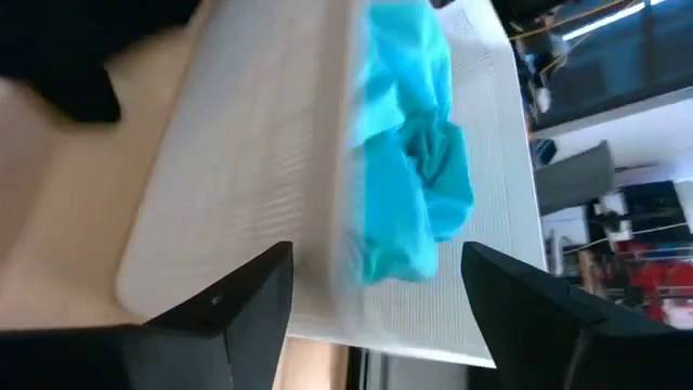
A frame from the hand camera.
Operator: Find the depth of the point at (515, 28).
A: 141.4 cm
B: 206.1 cm
Robot: B
Operator: Quick one: depth of the point at (487, 210)?
A: 60.9 cm
B: 99.4 cm
C: 37.4 cm
Robot: C
Operator: Can you tell if the point at (143, 191) is more than 10 cm away from the camera?
A: Yes
B: No
Robot: A
Operator: How much deeper does the point at (448, 44) sit in the image than the point at (21, 148)?
A: 36.1 cm
B: 20.7 cm
Robot: B
